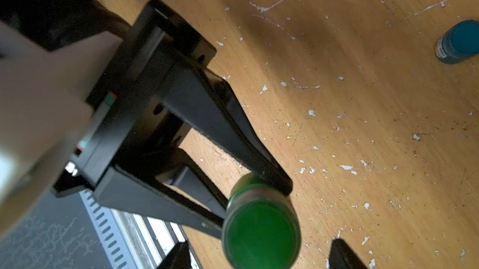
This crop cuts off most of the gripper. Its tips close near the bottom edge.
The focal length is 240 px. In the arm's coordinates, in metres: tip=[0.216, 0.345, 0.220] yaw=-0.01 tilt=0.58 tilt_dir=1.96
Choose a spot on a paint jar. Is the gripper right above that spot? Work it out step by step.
Paint jar: at (462, 42)
Going straight down, the gripper lands at: (254, 254)
Offset right in the image ≈ 0.161 m
Offset up in the image ≈ 0.128 m
Image right, in the arm's axes = (cos(yaw), sin(yaw)) = (cos(-0.01), sin(-0.01)) = (1.000, -0.010)
Image up, in the arm's axes = (-sin(yaw), cos(yaw)) = (0.010, 1.000)
Move = offset right × image right + offset up × image up = 0.161 × (1.000, -0.010) + 0.128 × (0.010, 1.000) = (0.162, 0.126) m
Goal = tip + move = (0.216, 0.345) + (0.162, 0.126) = (0.378, 0.471) m
Length of the move = √(0.162² + 0.126²) = 0.205 m
Lined up (within 0.02 m)? 0.205 ≥ 0.02, so no
